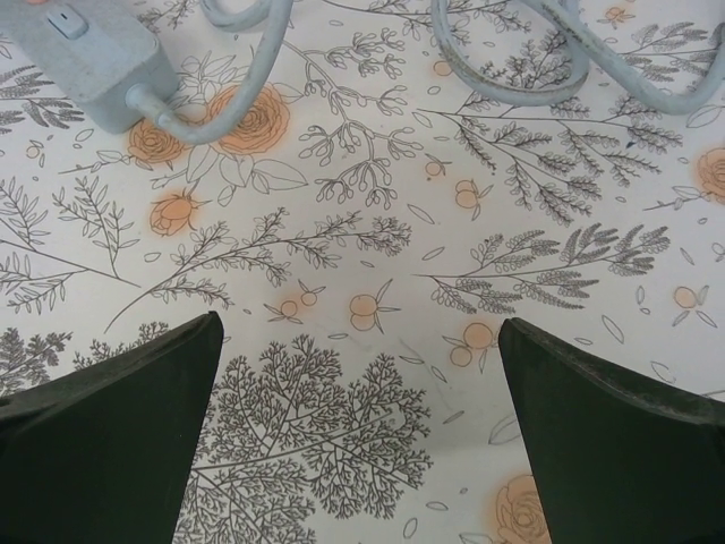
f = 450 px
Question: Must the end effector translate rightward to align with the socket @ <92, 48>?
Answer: no

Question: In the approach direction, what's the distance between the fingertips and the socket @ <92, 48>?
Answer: around 107 mm

